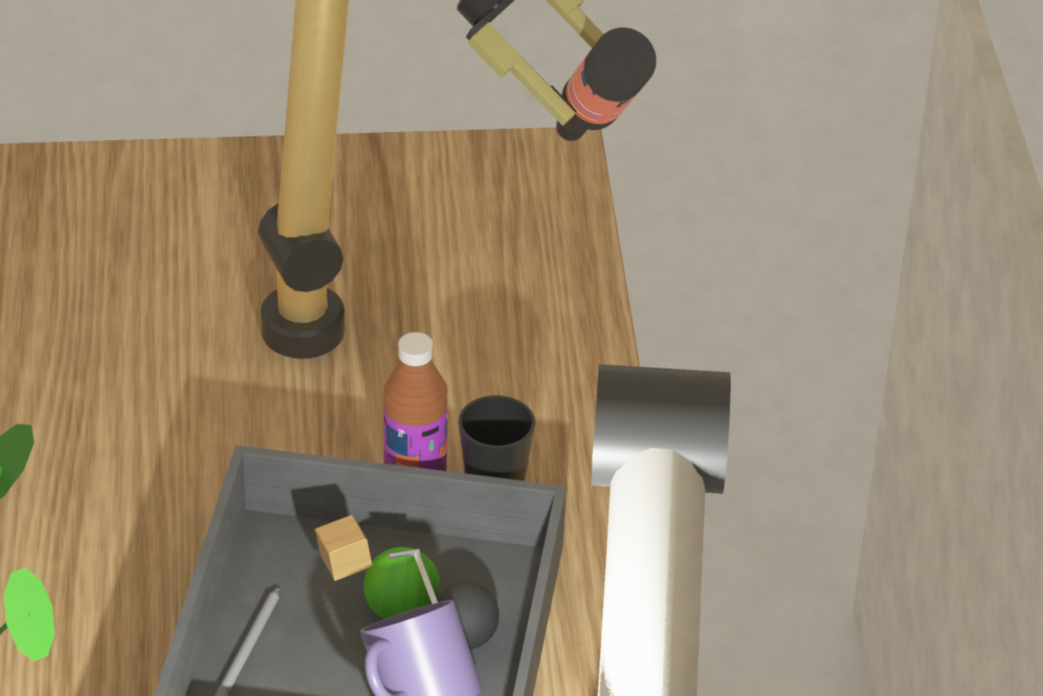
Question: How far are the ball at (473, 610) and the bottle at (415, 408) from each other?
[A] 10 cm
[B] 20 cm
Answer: B

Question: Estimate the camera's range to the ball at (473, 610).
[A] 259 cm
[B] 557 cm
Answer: A

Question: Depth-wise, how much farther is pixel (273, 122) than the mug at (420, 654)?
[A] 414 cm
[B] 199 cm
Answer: B

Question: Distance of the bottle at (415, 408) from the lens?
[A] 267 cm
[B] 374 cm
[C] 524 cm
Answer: A

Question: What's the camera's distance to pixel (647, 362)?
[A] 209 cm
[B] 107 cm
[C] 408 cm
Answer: C

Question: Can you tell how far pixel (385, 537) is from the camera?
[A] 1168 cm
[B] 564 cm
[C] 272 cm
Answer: C

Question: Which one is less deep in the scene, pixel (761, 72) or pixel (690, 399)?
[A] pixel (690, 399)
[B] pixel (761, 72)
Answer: A

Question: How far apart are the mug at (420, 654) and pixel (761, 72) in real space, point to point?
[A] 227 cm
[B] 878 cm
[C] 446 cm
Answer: A

